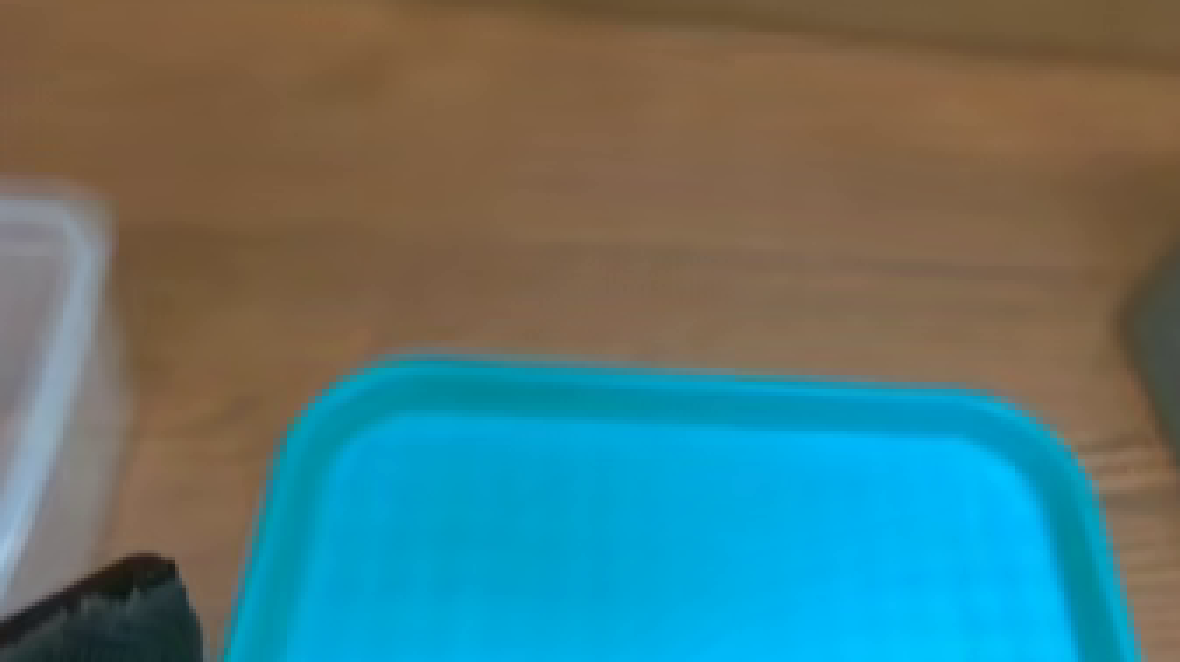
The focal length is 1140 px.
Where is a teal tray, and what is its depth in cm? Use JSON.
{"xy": [653, 611], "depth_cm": 39.3}
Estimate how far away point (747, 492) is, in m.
0.432
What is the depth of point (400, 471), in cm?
41.4
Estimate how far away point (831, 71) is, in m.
0.615
